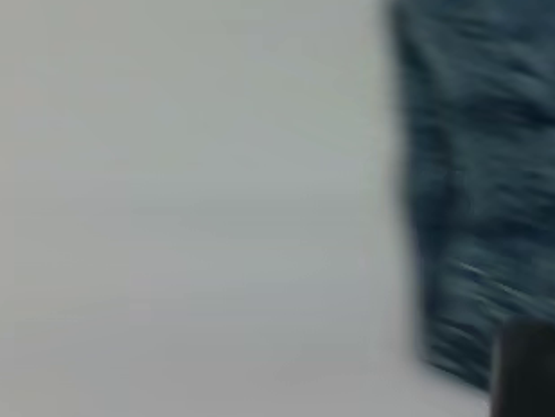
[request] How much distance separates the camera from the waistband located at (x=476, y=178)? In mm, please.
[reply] approx. 504 millimetres
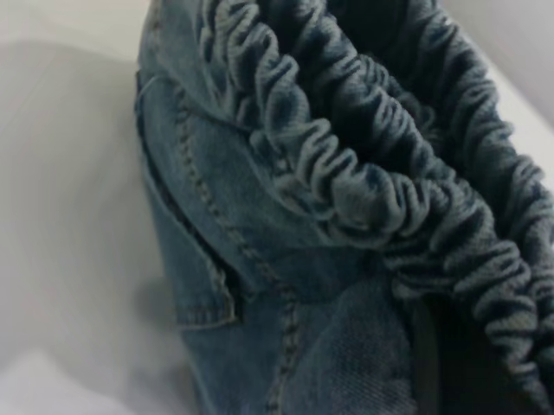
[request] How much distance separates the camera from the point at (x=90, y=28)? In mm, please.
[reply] approx. 284 millimetres
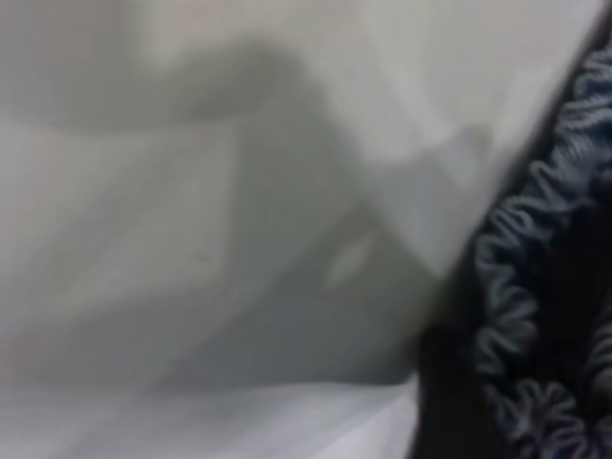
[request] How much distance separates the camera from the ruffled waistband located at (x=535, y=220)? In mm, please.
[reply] approx. 123 millimetres
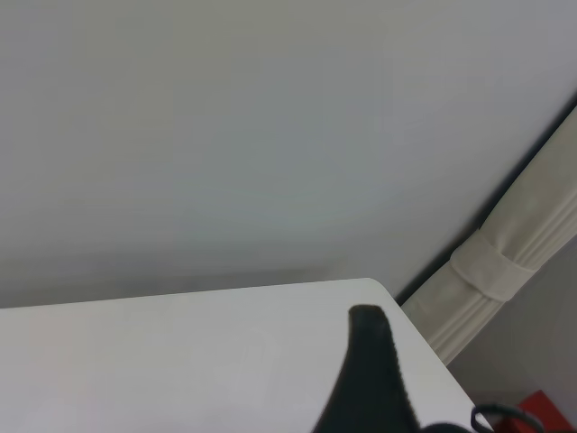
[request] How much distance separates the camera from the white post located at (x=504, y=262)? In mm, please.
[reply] approx. 1176 millimetres
